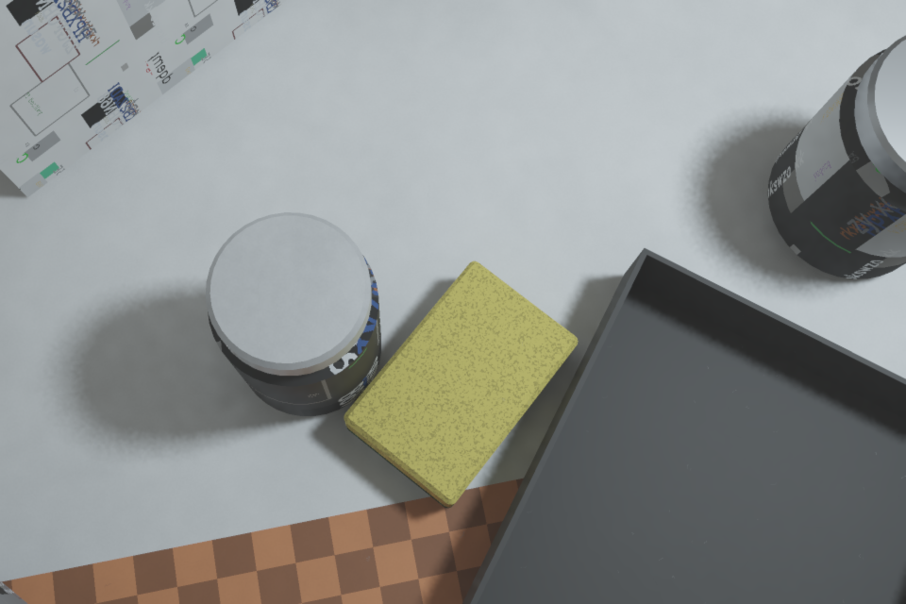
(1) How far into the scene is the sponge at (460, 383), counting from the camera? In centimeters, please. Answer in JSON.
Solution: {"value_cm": 42.2}
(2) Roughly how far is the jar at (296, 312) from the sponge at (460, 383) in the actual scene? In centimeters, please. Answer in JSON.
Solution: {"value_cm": 9.6}
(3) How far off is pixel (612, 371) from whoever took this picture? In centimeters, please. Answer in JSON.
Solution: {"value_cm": 45.2}
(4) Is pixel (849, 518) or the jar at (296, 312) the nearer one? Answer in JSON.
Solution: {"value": "jar at (296, 312)"}
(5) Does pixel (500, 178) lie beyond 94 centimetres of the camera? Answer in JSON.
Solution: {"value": false}
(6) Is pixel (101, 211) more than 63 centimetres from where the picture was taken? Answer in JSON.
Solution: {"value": false}
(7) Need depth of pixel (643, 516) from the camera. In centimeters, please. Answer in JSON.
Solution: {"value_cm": 43.5}
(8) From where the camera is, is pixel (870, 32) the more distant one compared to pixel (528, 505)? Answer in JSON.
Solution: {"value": true}
